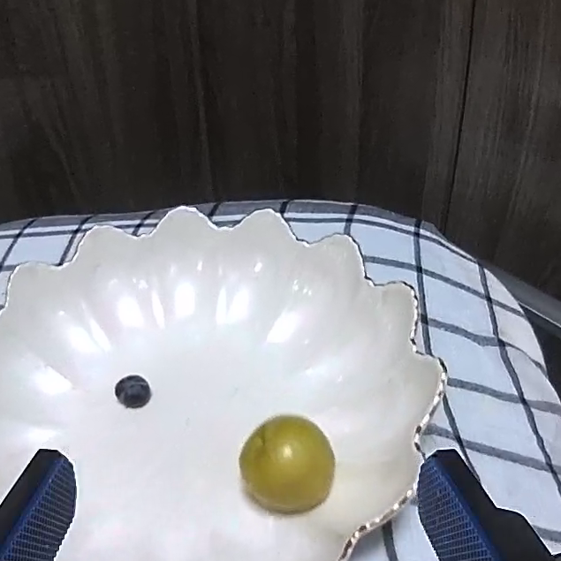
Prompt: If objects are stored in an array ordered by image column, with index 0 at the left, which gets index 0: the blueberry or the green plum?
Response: the blueberry

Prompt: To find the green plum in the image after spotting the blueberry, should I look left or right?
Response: right

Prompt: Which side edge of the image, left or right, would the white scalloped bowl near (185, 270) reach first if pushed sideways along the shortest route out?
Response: left

